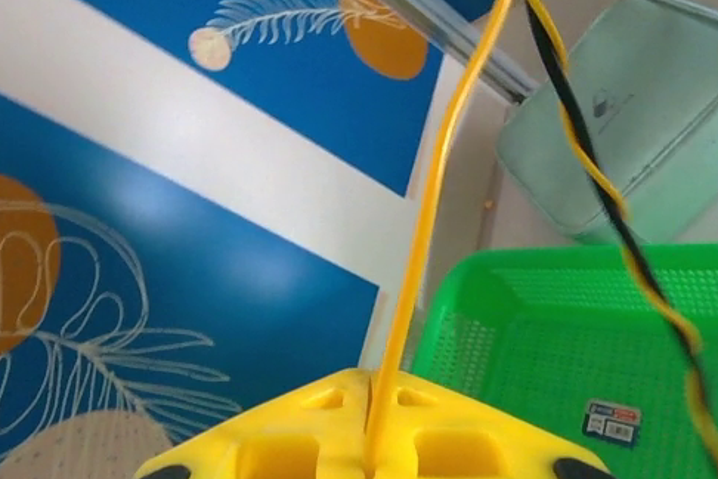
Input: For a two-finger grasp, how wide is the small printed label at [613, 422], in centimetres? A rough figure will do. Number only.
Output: 3
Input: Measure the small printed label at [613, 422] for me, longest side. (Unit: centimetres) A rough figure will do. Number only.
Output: 5
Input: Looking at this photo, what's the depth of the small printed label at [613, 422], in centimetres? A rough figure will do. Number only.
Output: 53
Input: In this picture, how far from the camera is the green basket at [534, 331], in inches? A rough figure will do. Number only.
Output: 26
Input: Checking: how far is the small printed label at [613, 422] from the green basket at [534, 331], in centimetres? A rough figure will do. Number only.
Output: 14
